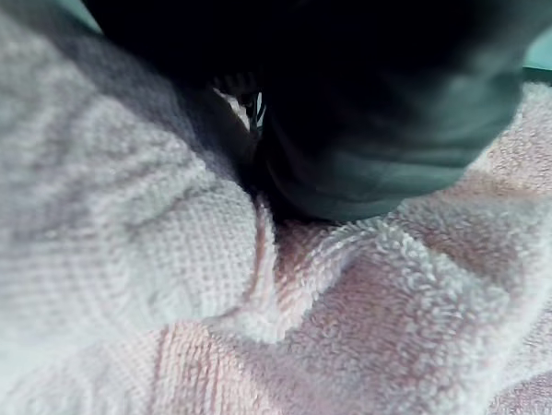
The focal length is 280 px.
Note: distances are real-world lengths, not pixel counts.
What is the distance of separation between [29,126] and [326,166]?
0.215 feet

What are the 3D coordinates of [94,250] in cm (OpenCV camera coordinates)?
(-3.8, 0.9, 5.9)

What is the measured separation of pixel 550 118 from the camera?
9.7 cm

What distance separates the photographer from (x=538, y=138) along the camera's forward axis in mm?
97

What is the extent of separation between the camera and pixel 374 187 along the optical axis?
0.069m

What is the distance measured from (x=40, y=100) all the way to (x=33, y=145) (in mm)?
11

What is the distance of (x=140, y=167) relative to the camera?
0.069 metres

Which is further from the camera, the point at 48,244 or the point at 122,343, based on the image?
the point at 122,343

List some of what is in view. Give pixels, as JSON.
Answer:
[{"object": "cloth", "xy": [364, 316]}]

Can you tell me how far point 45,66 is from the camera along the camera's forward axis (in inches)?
2.56

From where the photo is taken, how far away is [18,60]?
0.206 ft

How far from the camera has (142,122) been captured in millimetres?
73

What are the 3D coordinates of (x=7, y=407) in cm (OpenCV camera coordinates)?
(-8.3, 6.1, 8.3)

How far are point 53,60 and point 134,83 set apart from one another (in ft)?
0.055

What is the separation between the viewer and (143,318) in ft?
0.219
